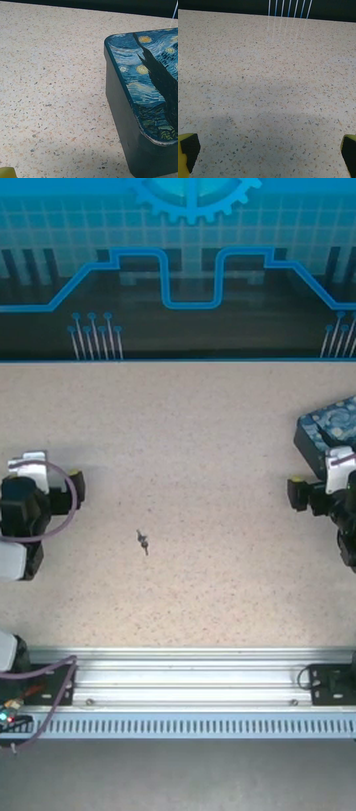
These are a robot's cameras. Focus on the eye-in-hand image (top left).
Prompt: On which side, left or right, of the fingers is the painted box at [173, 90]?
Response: Right

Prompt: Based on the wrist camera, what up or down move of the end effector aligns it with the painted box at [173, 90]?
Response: Up: 1.1 inches

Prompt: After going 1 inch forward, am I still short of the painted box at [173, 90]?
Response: Yep

